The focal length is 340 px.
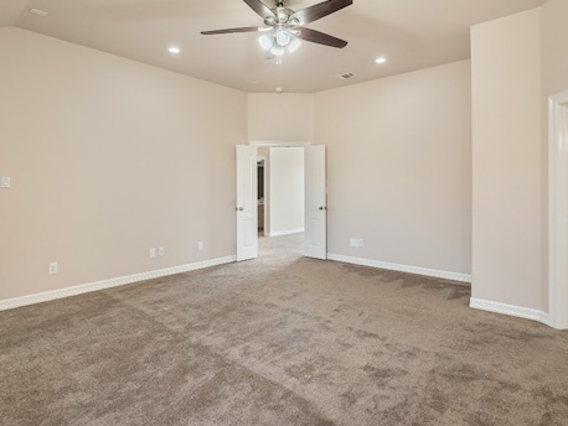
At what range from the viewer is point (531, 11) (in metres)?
3.27

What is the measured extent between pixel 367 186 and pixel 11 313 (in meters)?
5.07

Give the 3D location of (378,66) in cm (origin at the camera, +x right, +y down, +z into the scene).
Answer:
(142, -221, 493)

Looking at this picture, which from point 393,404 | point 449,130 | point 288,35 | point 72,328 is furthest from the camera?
point 449,130

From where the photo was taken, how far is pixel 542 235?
339cm

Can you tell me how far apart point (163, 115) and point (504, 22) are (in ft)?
15.0

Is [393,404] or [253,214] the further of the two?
[253,214]

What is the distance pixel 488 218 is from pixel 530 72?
1.57 m

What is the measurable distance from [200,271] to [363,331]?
3.10 m

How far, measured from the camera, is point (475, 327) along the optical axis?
11.1ft

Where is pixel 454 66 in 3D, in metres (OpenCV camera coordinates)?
(2.46, -2.13, 4.73)

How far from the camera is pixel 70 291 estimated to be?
174 inches

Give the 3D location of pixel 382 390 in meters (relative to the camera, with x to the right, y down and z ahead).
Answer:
(0.66, 1.18, 2.39)

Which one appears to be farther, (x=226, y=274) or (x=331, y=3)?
(x=226, y=274)

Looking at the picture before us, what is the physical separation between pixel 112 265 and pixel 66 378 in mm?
2360

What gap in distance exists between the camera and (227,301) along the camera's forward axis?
4.22 m

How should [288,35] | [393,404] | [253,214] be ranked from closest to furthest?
1. [393,404]
2. [288,35]
3. [253,214]

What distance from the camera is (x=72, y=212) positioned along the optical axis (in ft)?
14.4

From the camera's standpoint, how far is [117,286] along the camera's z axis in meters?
4.80

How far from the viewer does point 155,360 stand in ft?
9.31

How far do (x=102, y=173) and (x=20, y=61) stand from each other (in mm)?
1546

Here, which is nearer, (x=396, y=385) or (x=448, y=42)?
(x=396, y=385)

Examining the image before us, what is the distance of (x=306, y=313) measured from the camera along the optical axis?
12.5 feet
